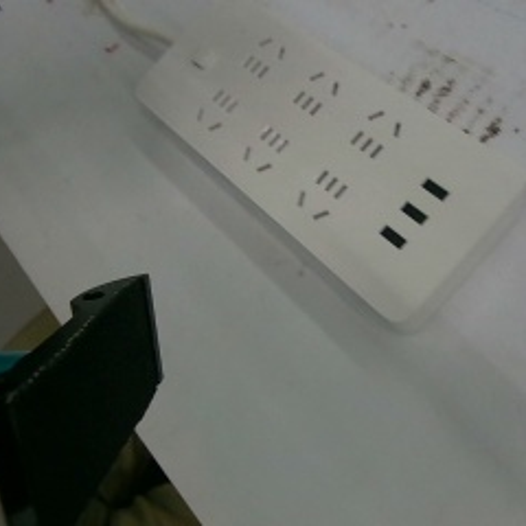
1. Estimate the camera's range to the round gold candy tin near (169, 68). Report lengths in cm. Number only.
Round gold candy tin not visible
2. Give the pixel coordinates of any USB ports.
(413, 213)
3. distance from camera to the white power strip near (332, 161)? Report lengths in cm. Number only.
23
